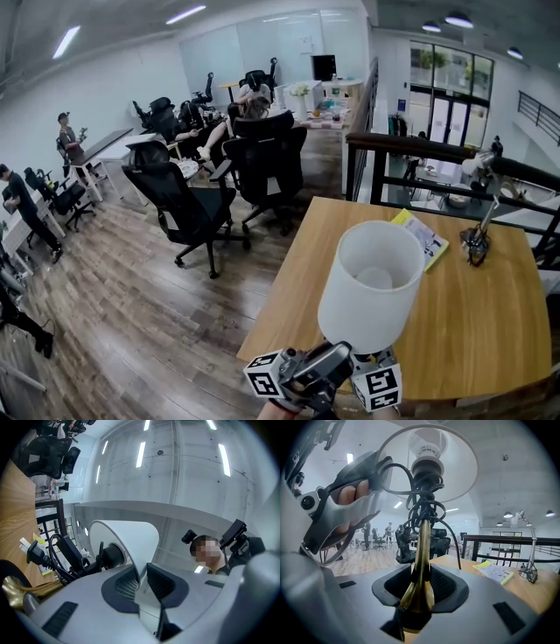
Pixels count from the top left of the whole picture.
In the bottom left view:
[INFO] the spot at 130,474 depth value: 2.647 metres
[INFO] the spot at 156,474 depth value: 2.108 metres
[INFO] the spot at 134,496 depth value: 2.858 metres
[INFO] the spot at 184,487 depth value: 1.667 metres
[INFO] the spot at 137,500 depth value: 2.826 metres
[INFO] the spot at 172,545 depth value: 2.335 metres
